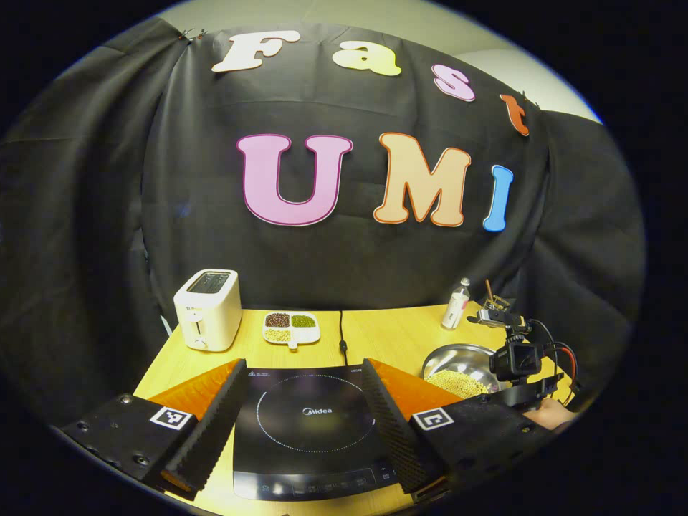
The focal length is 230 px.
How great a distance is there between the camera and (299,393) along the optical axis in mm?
336

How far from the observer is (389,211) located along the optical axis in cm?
61.9

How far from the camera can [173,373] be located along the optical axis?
329 millimetres

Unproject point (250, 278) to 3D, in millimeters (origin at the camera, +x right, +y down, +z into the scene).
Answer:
(-275, 69, 634)

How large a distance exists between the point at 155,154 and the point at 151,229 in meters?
0.27

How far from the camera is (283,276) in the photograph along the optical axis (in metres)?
0.65

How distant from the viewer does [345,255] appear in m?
0.66

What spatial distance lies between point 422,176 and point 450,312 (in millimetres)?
464

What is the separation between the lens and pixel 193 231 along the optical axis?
547 millimetres

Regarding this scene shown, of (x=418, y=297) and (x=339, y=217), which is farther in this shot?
(x=418, y=297)

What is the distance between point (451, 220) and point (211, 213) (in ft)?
2.37

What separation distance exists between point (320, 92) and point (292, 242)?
508 mm

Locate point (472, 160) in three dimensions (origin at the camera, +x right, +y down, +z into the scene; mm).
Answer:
(446, -363, 614)

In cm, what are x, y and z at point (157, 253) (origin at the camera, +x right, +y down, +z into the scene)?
(-56.1, -2.0, 52.7)

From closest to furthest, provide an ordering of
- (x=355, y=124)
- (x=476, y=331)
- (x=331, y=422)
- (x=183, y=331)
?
(x=331, y=422) < (x=183, y=331) < (x=355, y=124) < (x=476, y=331)

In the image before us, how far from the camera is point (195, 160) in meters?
0.48

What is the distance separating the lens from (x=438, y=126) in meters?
0.56

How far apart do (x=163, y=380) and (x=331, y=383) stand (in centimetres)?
35.5

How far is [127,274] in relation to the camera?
45.8 cm

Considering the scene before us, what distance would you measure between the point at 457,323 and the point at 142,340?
107.0 centimetres

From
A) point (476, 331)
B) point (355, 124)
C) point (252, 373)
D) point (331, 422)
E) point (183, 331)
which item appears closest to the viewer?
point (331, 422)

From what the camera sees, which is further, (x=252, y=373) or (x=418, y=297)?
(x=418, y=297)

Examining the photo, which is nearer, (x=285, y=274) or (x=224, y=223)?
(x=224, y=223)
